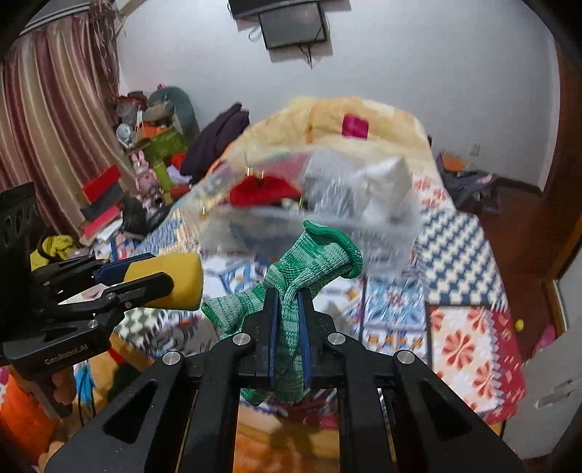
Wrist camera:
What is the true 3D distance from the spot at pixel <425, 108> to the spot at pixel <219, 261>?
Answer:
1.553 m
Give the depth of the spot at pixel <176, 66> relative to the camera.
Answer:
1.256 m
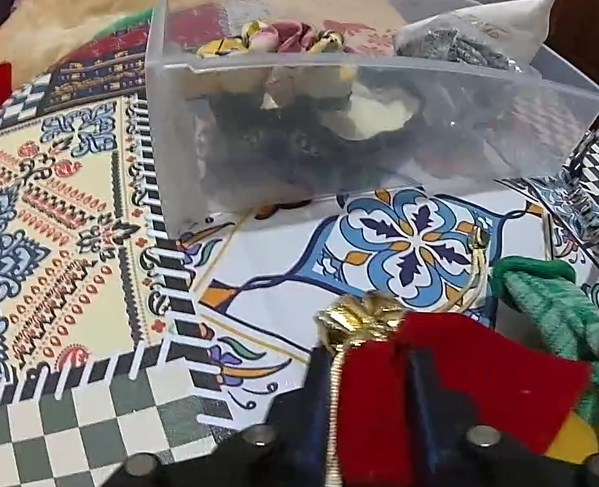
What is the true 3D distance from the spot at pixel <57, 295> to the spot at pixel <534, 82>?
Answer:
0.229 m
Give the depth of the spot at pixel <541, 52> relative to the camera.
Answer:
0.222 m
